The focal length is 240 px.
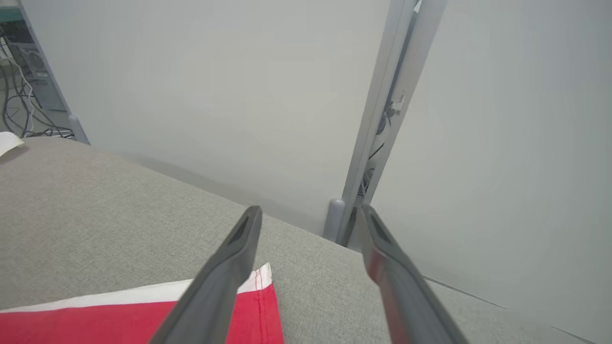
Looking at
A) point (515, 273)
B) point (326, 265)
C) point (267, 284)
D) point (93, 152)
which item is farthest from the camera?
point (515, 273)

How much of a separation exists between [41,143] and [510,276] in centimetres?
98.1

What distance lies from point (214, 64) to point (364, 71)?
1.017ft

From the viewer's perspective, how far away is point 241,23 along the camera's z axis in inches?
16.72

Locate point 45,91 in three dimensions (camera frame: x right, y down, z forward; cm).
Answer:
(-132.5, -51.0, 113.3)

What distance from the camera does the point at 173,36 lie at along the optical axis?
48.5 cm

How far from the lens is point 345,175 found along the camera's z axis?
1.717ft

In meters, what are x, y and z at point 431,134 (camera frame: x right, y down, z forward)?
(0.224, -0.102, 0.414)

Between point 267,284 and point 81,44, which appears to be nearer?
point 267,284

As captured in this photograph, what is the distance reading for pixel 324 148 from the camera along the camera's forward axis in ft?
1.65

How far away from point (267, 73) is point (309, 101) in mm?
98

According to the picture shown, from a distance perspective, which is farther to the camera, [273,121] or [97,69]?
[97,69]

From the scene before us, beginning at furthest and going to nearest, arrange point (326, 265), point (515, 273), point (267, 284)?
point (515, 273) → point (326, 265) → point (267, 284)

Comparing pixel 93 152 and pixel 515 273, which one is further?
pixel 515 273

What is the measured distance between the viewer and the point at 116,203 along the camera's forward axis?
12.13 inches

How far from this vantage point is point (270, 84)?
0.47 metres

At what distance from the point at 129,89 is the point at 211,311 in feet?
2.54

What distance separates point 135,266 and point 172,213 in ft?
0.29

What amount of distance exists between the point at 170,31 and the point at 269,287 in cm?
55.8

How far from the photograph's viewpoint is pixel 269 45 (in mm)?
428

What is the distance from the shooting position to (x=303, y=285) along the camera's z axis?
251mm

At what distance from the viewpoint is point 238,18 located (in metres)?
0.42

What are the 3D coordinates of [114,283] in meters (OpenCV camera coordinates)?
(-0.183, 0.088, 0.221)
